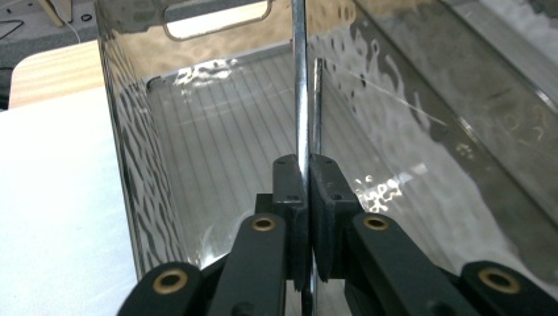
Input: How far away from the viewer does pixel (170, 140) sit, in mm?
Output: The camera is 215 mm from pixel (170, 140).
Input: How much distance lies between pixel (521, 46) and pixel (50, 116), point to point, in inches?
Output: They're about 16.5 in apart.
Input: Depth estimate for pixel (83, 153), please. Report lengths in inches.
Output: I'd estimate 8.3 in.
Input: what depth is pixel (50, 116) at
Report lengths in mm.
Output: It's 226 mm away.
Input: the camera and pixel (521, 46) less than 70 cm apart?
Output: Yes.
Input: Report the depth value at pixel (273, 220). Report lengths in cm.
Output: 7.2 cm.
